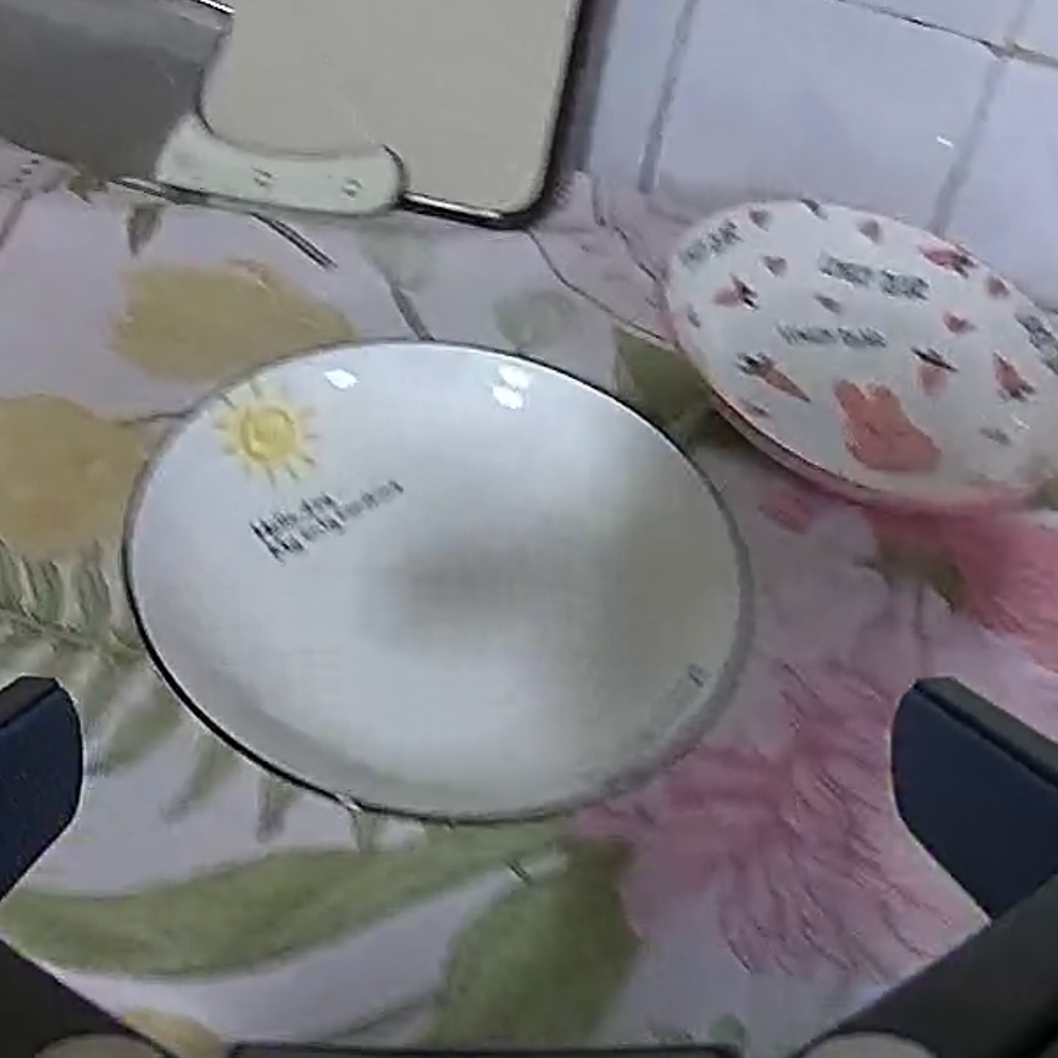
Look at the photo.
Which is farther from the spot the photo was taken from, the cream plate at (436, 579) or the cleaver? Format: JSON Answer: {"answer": "cleaver"}
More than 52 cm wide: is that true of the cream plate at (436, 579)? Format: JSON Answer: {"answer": false}
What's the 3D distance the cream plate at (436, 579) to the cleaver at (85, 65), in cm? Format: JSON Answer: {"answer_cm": 30.7}
